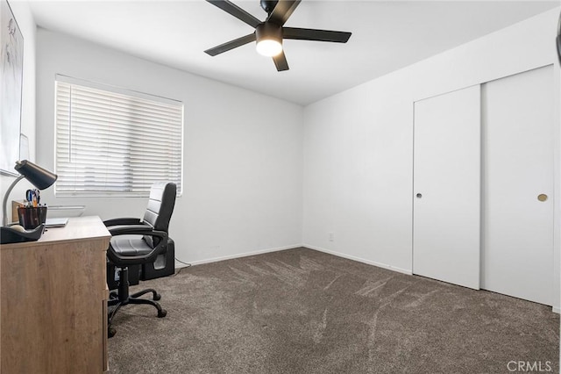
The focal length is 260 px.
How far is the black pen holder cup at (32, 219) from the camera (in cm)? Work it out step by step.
Edge pixels: (18, 217), (46, 217)
Real size: about 14.3 cm
Size in pixels = 46 - 18 = 28 px
Depth = focal length * real size / size in pixels = 260 * 14.3 / 28 = 132.8 cm
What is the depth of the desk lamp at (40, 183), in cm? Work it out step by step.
Edge pixels: (2, 224), (57, 175)
Real size: about 36.9 cm
Size in pixels = sqrt((57 - 2)^2 + (224 - 175)^2) = 74 px
Depth = focal length * real size / size in pixels = 260 * 36.9 / 74 = 129.6 cm
